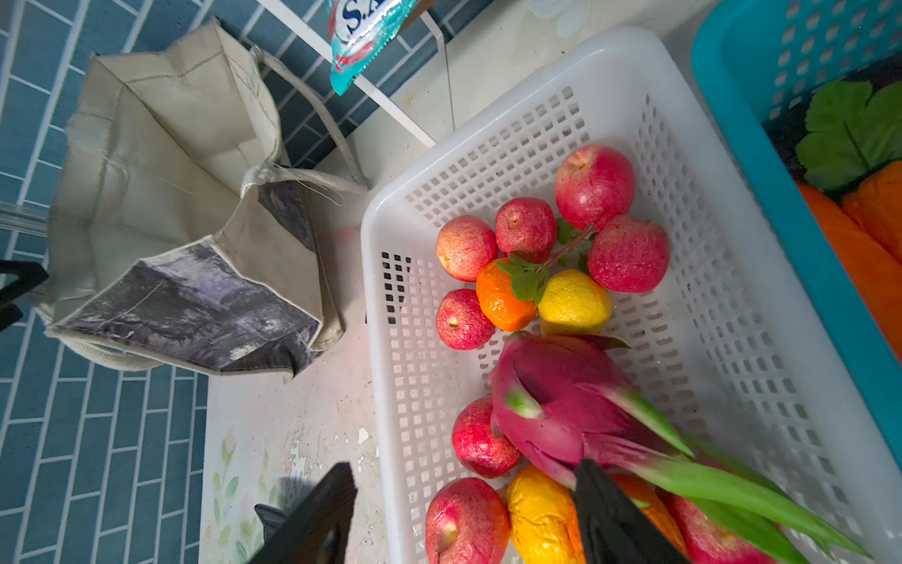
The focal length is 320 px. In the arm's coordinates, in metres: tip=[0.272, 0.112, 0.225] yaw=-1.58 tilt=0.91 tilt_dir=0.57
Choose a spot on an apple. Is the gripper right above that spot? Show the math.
Apple: pixel (468, 521)
Where the gripper would land: (569, 429)
Gap right in the picture ≈ -0.074 m
Gap up in the picture ≈ -0.061 m
Picture right, in the arm's axes = (cos(yaw), sin(yaw)) = (cos(-1.58), sin(-1.58)) = (-0.009, -1.000)
Picture up, in the arm's axes = (-sin(yaw), cos(yaw)) = (1.000, -0.009)
Move = gap right * picture right + gap up * picture up = -0.074 * (-0.009, -1.000) + (-0.061) * (1.000, -0.009) = (-0.060, 0.075) m
New position = tip + move = (0.272, 0.112) + (-0.060, 0.075) = (0.212, 0.187) m
Distance to move = sqrt((-0.060)^2 + 0.075^2) = 0.096 m
Lined up (within 0.02 m)? 0.096 >= 0.02, so no
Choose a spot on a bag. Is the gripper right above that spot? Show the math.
Bag: pixel (189, 278)
Where the gripper would land: (569, 429)
Gap right in the picture ≈ -0.325 m
Gap up in the picture ≈ 0.120 m
Picture right, in the arm's axes = (cos(yaw), sin(yaw)) = (cos(-1.58), sin(-1.58)) = (-0.009, -1.000)
Picture up, in the arm's axes = (-sin(yaw), cos(yaw)) = (1.000, -0.009)
Move = gap right * picture right + gap up * picture up = -0.325 * (-0.009, -1.000) + 0.120 * (1.000, -0.009) = (0.123, 0.324) m
New position = tip + move = (0.272, 0.112) + (0.123, 0.324) = (0.395, 0.436) m
Distance to move = sqrt(0.123^2 + 0.324^2) = 0.347 m
Lined up (within 0.02 m)? 0.347 >= 0.02, so no
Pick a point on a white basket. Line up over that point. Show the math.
White basket: pixel (731, 359)
Where the gripper would land: (569, 429)
Gap right in the picture ≈ 0.085 m
Gap up in the picture ≈ 0.037 m
Picture right, in the arm's axes = (cos(yaw), sin(yaw)) = (cos(-1.58), sin(-1.58)) = (-0.009, -1.000)
Picture up, in the arm's axes = (-sin(yaw), cos(yaw)) = (1.000, -0.009)
Move = gap right * picture right + gap up * picture up = 0.085 * (-0.009, -1.000) + 0.037 * (1.000, -0.009) = (0.036, -0.085) m
New position = tip + move = (0.272, 0.112) + (0.036, -0.085) = (0.308, 0.027) m
Distance to move = sqrt(0.036^2 + (-0.085)^2) = 0.092 m
Lined up already (within 0.02 m)? 0.092 >= 0.02, so no
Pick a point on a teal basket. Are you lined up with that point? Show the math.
Teal basket: pixel (772, 48)
Where the gripper would land: (569, 429)
Gap right in the picture ≈ 0.129 m
Gap up in the picture ≈ 0.200 m
Picture right, in the arm's axes = (cos(yaw), sin(yaw)) = (cos(-1.58), sin(-1.58)) = (-0.009, -1.000)
Picture up, in the arm's axes = (-sin(yaw), cos(yaw)) = (1.000, -0.009)
Move = gap right * picture right + gap up * picture up = 0.129 * (-0.009, -1.000) + 0.200 * (1.000, -0.009) = (0.199, -0.131) m
New position = tip + move = (0.272, 0.112) + (0.199, -0.131) = (0.471, -0.019) m
Distance to move = sqrt(0.199^2 + (-0.131)^2) = 0.238 m
Lined up (within 0.02 m)? 0.238 >= 0.02, so no
